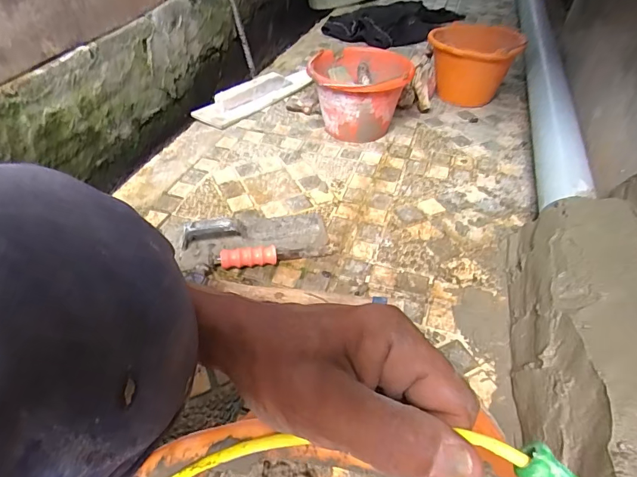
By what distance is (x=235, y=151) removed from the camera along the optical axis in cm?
97.4

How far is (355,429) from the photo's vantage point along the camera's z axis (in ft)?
0.531

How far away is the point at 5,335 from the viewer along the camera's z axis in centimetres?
10.6

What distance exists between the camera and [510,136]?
102.9cm

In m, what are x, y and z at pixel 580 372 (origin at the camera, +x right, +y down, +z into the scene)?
(0.286, 0.146, 0.442)

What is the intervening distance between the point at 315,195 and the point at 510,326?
43.8cm

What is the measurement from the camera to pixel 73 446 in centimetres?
13.0

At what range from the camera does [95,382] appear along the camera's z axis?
0.127 metres

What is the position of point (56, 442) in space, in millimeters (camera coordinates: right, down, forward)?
(-81, 63, 125)

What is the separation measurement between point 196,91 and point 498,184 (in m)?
1.103

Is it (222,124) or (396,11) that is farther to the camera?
(396,11)

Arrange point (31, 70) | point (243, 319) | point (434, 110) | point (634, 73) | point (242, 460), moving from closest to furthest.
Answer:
point (242, 460)
point (243, 319)
point (634, 73)
point (31, 70)
point (434, 110)

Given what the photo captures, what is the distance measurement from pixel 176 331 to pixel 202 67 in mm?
1558

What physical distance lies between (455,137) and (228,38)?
3.562 ft

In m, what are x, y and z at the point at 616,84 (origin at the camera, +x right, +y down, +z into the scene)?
(0.585, -0.303, 0.796)

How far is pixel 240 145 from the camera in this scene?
991 mm

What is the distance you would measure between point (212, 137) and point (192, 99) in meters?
0.498

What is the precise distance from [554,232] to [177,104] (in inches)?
47.01

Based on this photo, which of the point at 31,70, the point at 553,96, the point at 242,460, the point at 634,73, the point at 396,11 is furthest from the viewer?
the point at 396,11

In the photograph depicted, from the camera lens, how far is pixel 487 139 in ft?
3.354

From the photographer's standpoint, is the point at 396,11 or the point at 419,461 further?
the point at 396,11

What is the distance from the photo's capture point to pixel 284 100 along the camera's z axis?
3.884 feet
